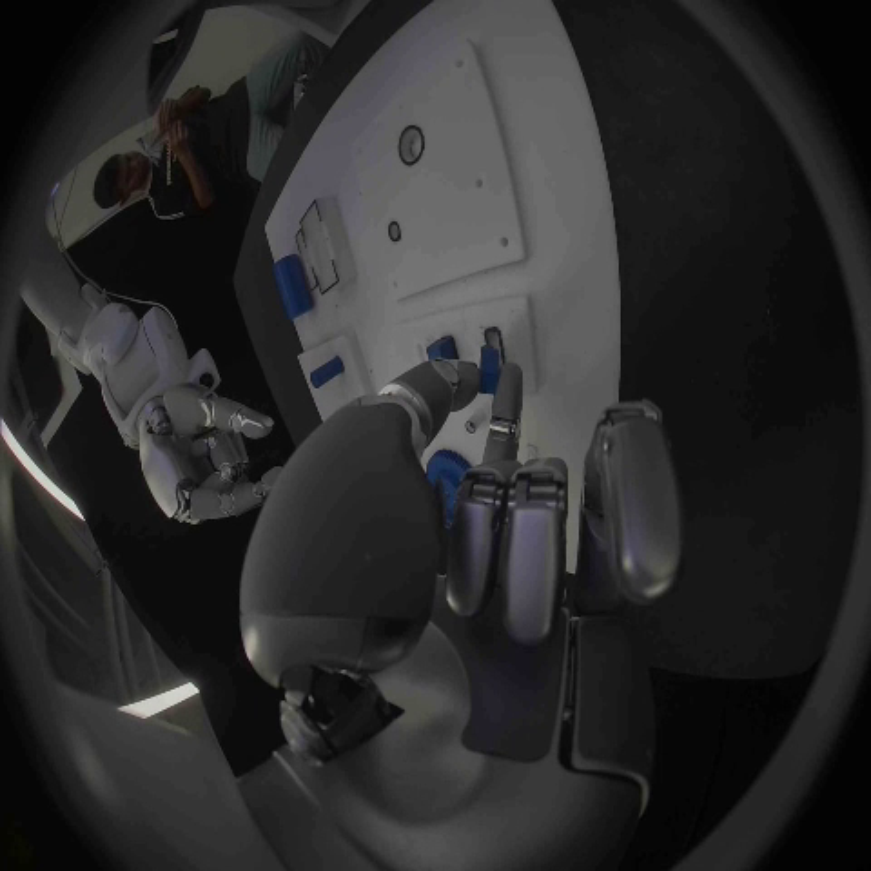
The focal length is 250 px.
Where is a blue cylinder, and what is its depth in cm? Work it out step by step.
Location: (291, 282)
Edges: (284, 256), (301, 312)
Size in pixels = sqrt((301 - 284)^2 + (312 - 256)^2) = 59 px
Physical size: about 5.6 cm
Distance = focal length * physical size / size in pixels = 250 * 5.6 / 59 = 23.7 cm
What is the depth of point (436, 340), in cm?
17.2
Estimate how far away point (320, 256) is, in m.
0.190
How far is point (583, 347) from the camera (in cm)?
12.3
